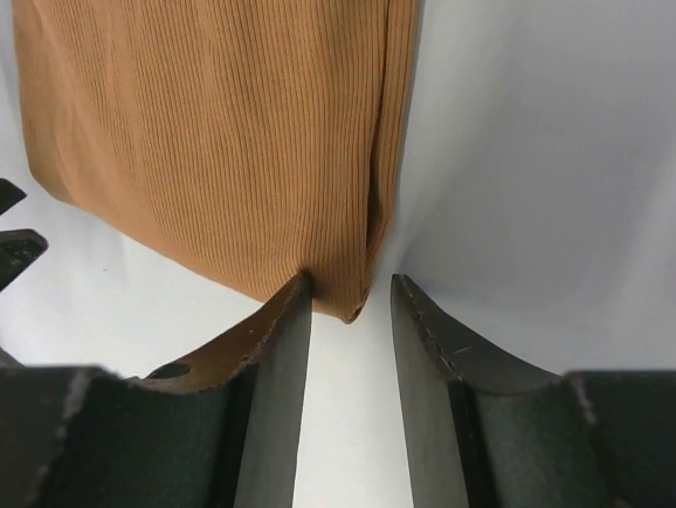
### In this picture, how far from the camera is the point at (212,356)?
8.5 cm

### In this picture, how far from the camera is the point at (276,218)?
15.9 cm

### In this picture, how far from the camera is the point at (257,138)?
14.9 cm

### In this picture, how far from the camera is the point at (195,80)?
15.1 cm

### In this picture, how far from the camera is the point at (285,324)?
10.8 cm

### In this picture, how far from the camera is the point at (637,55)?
10.4 cm

